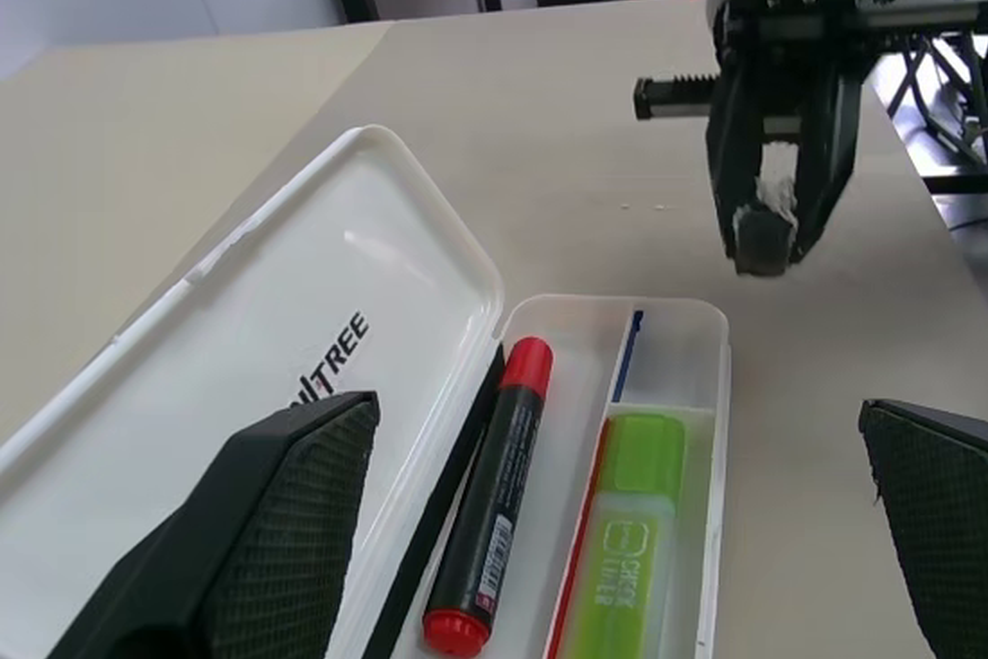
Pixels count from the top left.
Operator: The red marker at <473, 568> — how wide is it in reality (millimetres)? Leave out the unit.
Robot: 16
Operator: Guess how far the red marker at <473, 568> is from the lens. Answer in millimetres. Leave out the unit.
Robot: 194
